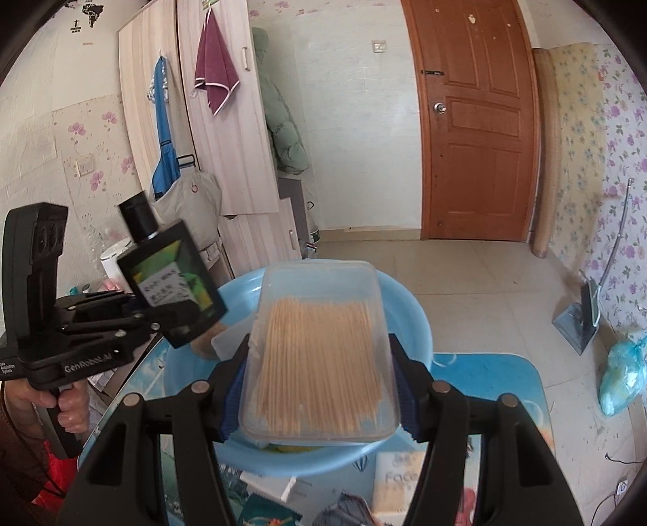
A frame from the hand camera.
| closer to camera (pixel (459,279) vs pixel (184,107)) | pixel (184,107) |
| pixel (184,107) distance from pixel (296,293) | 39 inches |
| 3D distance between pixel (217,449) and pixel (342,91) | 60 inches |
